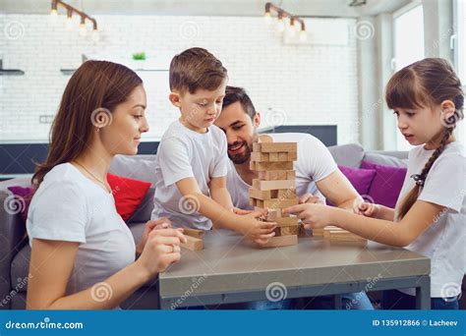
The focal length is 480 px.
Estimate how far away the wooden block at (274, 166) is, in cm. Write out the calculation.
Endpoints: (250, 166), (293, 166)
Actual size ~ 9.1 cm
Size in the image = 293 - 250 = 43 px
Distance = focal length * actual size / size in the image = 480 * 9.1 / 43 = 101.6 cm
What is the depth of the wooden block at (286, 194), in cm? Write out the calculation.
Endpoints: (277, 196), (296, 196)
Actual size ~ 4.2 cm
Size in the image = 296 - 277 = 19 px
Distance = focal length * actual size / size in the image = 480 * 4.2 / 19 = 106.1 cm
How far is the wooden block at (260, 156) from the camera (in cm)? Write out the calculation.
Endpoints: (250, 156), (268, 157)
Actual size ~ 3.7 cm
Size in the image = sqrt((268 - 250)**2 + (157 - 156)**2) = 18 px
Distance = focal length * actual size / size in the image = 480 * 3.7 / 18 = 98.7 cm
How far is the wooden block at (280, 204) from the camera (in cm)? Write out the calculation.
Endpoints: (259, 204), (297, 203)
Actual size ~ 8.0 cm
Size in the image = sqrt((297 - 259)**2 + (204 - 203)**2) = 38 px
Distance = focal length * actual size / size in the image = 480 * 8.0 / 38 = 101.1 cm
